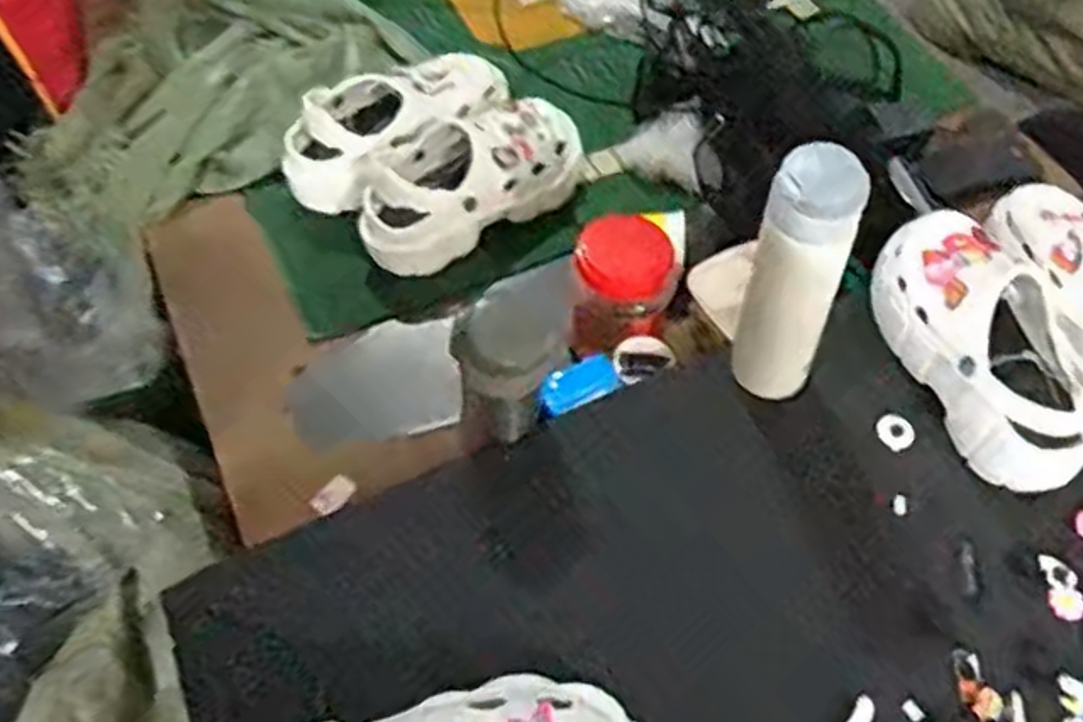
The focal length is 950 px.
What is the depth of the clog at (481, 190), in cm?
98.5
